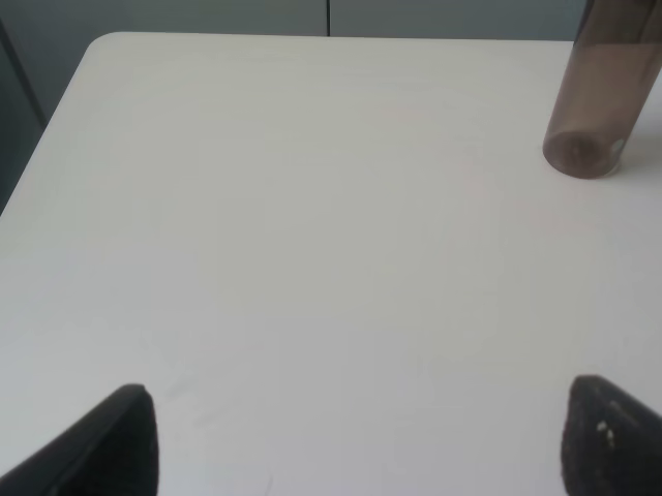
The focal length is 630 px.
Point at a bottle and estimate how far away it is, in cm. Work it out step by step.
Position in the image: (614, 64)
Endpoints: (565, 72), (647, 97)
Apparent size = √((647 − 565)² + (97 − 72)²) = 86 px
Real size ≈ 6.2 cm
Depth = focal length × real size / apparent size = 630 × 6.2 / 86 = 45.4 cm
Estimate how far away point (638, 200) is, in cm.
51.6
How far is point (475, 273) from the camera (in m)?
0.462
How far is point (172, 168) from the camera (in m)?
0.533
